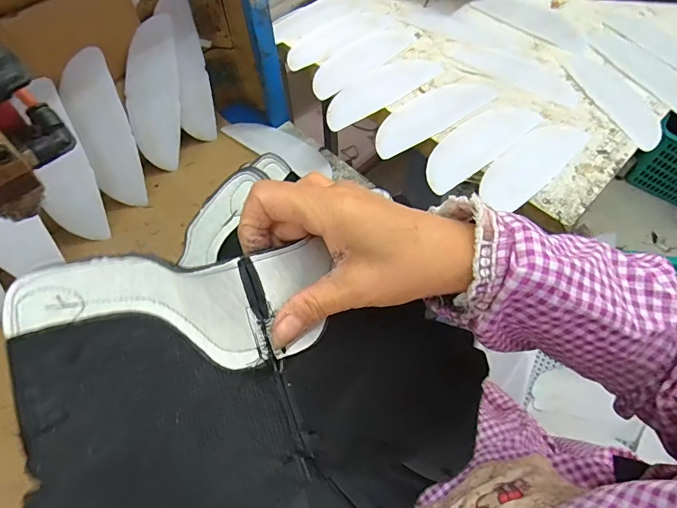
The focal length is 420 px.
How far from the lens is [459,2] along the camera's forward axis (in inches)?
27.96

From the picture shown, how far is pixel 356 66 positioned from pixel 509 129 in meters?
0.240

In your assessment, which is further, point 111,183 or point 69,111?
point 111,183

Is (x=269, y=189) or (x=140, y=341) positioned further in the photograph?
(x=140, y=341)

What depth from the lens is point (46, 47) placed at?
0.443 meters

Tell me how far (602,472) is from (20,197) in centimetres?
50.6

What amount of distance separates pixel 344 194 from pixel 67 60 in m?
0.430

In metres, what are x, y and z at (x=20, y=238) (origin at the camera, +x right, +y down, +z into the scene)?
(-0.372, -0.018, 0.489)

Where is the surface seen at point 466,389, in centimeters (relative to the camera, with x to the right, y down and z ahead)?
(11.0, 11.6, 36.1)

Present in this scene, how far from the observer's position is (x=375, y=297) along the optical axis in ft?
0.730

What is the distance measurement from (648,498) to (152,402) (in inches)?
10.95

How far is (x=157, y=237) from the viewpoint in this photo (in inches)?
22.06

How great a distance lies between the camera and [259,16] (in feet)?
1.704

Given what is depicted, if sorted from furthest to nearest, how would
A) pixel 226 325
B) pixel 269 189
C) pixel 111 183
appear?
pixel 111 183 → pixel 226 325 → pixel 269 189

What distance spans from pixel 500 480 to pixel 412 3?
2.342 feet

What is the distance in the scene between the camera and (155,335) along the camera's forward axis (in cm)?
24.4

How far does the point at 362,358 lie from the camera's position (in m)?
0.280

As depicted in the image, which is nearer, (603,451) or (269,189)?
(269,189)

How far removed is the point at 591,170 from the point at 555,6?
0.359 m

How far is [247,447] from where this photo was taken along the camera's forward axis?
0.223 meters

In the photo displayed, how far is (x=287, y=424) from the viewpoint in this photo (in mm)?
231

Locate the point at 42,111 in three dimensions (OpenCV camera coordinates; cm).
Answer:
(-15.4, -7.4, 21.8)

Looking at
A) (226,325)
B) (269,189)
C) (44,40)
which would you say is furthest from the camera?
(44,40)
